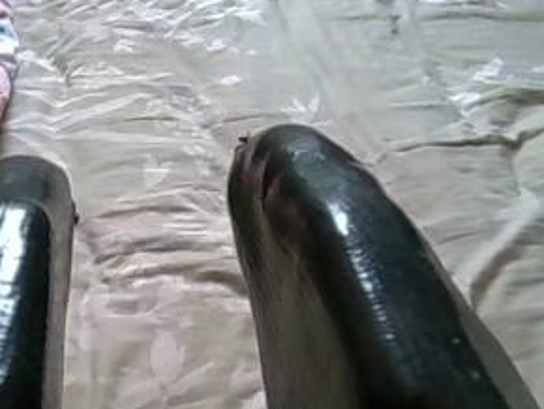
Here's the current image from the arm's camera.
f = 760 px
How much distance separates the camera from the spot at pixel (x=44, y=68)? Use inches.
32.5 inches
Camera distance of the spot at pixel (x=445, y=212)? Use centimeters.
70.7 centimeters
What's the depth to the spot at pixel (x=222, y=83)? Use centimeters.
83.8 centimeters
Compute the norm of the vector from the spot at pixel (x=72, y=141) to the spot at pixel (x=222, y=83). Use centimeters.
19.3 centimeters
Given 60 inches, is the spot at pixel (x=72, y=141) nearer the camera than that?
Yes
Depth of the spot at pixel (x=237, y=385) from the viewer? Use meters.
0.518 meters
